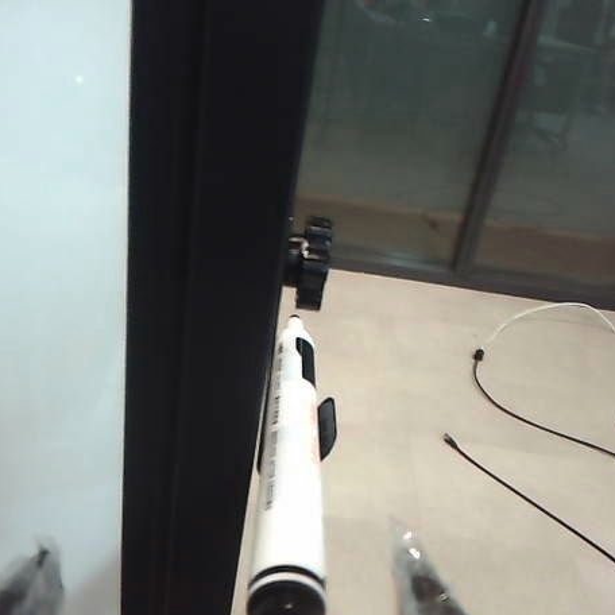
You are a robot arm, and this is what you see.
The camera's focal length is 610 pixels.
Q1. Give the straight-line distance between the pen near (290, 492) and the tool tip.
A. 0.08 m
B. 0.04 m
A1. B.

